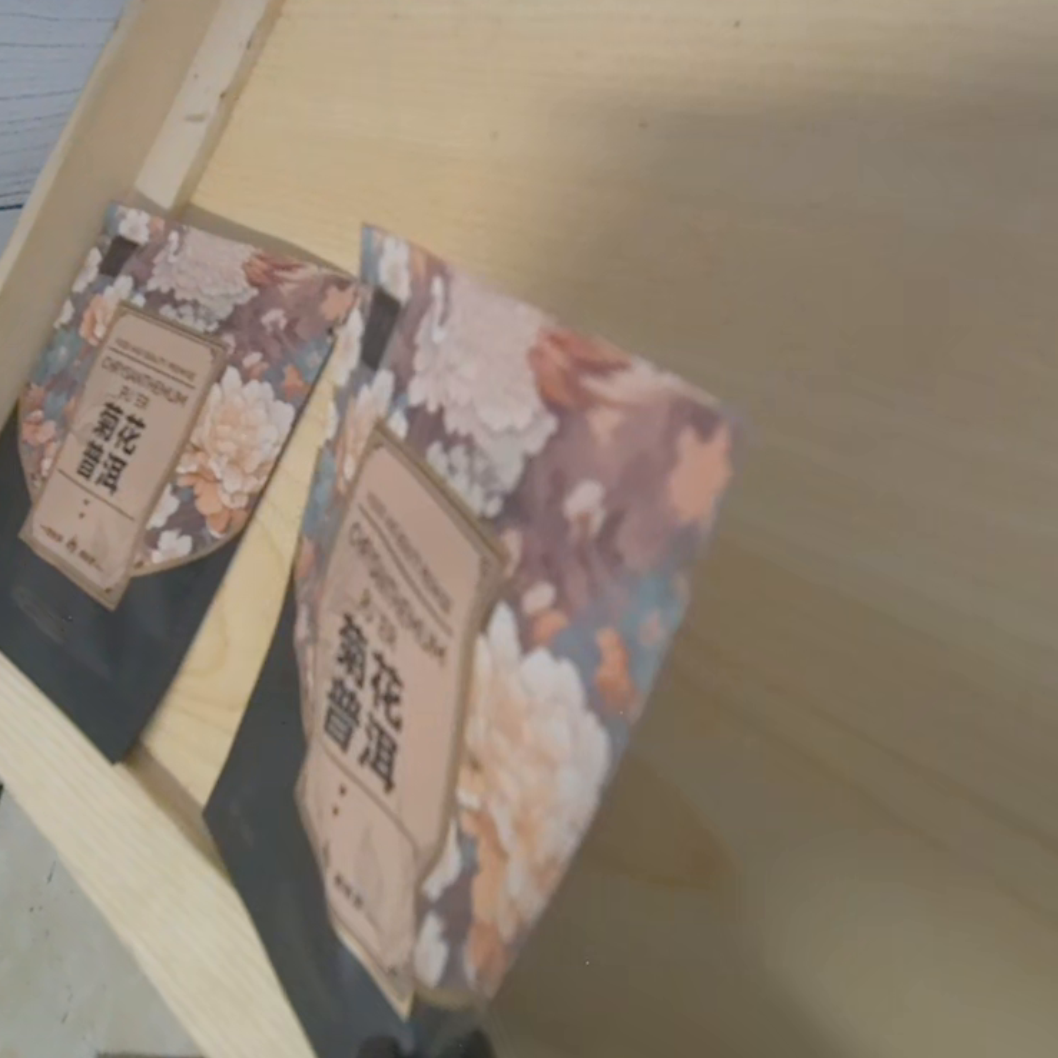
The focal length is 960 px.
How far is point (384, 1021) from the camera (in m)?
0.109
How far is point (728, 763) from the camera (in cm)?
10.5
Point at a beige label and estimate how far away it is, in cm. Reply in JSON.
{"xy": [153, 364], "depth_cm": 18.6}
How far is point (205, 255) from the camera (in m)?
0.188
